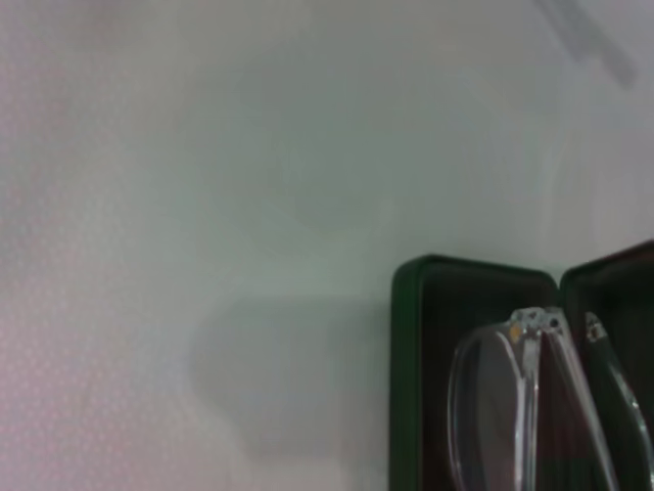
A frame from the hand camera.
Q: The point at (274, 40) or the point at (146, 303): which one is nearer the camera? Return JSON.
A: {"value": "point at (146, 303)"}
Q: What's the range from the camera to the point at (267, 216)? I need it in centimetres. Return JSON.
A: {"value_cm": 21.6}
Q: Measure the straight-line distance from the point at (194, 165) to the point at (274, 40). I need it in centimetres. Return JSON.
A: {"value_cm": 5.8}
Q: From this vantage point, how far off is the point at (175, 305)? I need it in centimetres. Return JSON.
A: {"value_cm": 19.7}
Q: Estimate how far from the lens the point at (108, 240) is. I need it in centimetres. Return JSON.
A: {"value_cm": 19.1}
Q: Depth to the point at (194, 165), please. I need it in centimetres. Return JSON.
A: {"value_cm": 20.6}
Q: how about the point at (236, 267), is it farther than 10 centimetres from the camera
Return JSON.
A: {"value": true}
